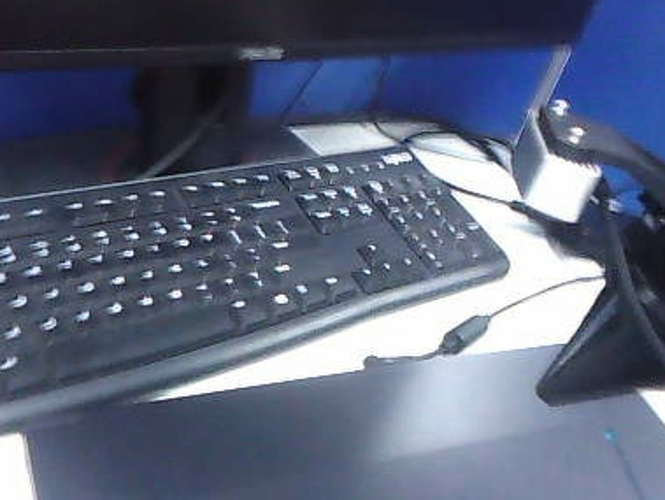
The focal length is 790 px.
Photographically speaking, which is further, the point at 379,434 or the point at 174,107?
the point at 174,107

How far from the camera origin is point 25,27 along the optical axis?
1.294 feet

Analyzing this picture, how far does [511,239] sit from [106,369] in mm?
364

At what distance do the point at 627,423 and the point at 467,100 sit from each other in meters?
0.468

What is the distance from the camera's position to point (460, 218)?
0.615 meters

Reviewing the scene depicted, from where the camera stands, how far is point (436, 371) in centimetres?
47.1

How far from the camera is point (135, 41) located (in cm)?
43.4

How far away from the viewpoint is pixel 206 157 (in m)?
0.591

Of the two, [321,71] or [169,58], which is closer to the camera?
[169,58]

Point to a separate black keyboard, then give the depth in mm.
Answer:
[146, 276], 457 mm

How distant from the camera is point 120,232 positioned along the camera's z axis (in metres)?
0.477

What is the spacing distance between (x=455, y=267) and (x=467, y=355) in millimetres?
97

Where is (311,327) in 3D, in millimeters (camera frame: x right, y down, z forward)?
(-13, 47, 485)

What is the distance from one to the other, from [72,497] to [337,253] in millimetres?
248

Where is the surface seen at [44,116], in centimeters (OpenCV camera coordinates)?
(-21.4, -9.9, 58.0)

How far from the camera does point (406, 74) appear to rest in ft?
2.582

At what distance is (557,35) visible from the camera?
24.85 inches
